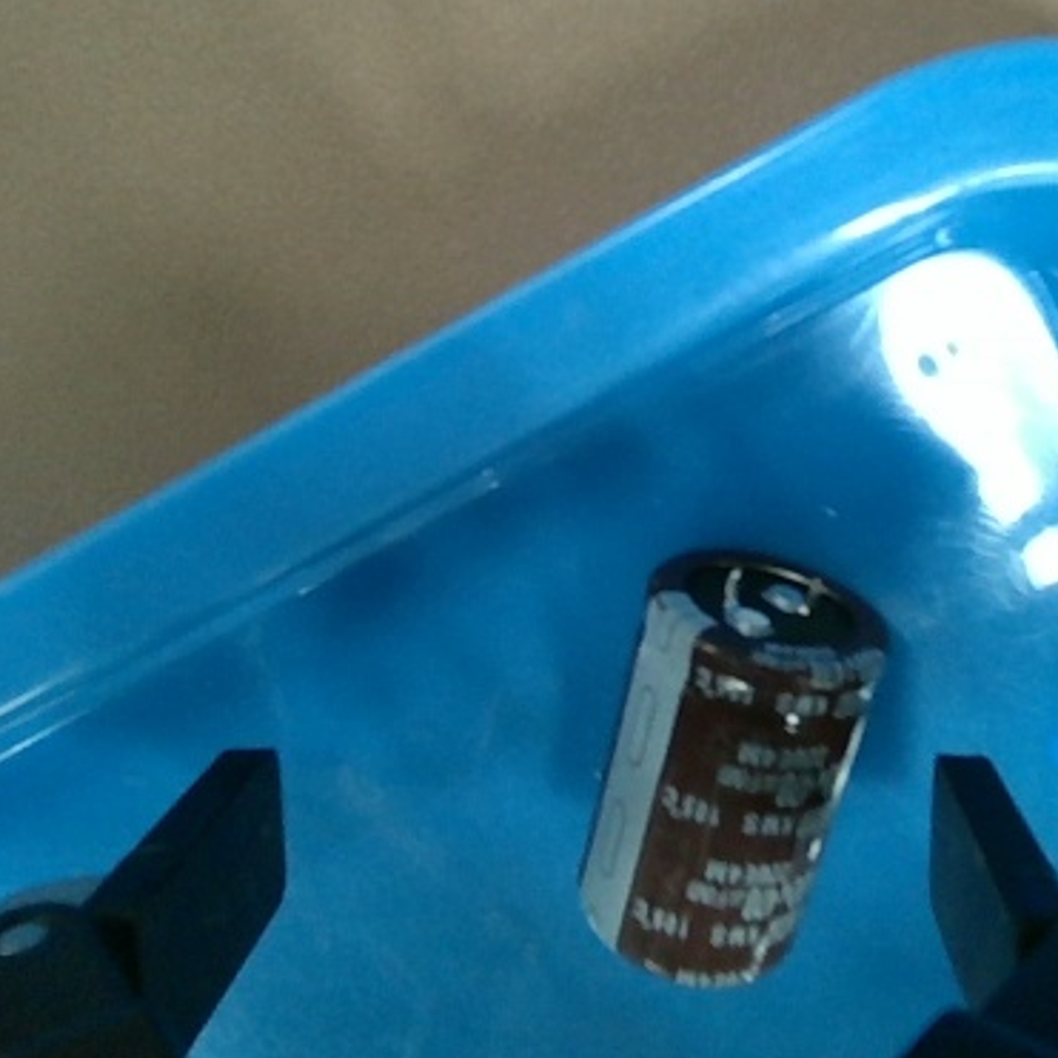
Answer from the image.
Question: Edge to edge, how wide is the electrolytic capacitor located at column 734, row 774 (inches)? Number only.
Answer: 1.1

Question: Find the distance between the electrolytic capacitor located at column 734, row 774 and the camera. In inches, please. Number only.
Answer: 4.9

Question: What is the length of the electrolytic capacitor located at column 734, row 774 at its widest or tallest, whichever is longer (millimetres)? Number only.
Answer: 52

